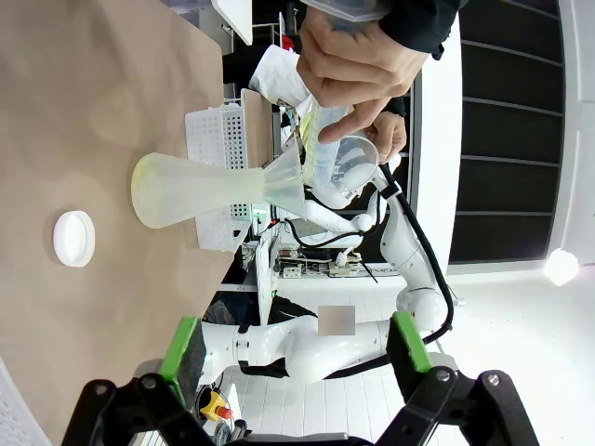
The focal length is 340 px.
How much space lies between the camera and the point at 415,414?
0.084 meters

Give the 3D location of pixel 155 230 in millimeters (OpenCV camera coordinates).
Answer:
(-205, 3, 463)

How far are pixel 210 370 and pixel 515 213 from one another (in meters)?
5.374

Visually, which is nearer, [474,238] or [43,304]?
[43,304]

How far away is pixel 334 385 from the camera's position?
3.101 metres

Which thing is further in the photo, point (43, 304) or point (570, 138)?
point (570, 138)

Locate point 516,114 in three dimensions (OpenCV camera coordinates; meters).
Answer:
(3.240, -1.679, 4.006)

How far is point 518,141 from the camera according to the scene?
4.170 metres

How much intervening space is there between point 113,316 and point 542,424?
3613mm

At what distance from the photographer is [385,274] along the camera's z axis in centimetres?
496.6

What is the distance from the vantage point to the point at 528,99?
389.9 cm

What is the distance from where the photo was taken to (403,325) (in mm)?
133

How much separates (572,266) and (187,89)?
3187mm

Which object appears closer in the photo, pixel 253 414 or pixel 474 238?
pixel 253 414

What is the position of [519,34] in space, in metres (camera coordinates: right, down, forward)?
(3.207, -2.790, 3.480)

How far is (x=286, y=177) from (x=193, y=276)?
0.318m

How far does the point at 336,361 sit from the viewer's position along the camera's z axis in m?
0.777

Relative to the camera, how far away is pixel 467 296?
433.1 centimetres

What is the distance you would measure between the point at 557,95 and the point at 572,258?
3.284 metres

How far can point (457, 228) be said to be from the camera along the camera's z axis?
471.7 centimetres

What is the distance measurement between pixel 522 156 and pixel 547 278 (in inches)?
82.74

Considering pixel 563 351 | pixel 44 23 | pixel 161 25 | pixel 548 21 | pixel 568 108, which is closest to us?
pixel 44 23

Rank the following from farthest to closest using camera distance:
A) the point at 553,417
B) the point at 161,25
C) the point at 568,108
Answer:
1. the point at 568,108
2. the point at 553,417
3. the point at 161,25
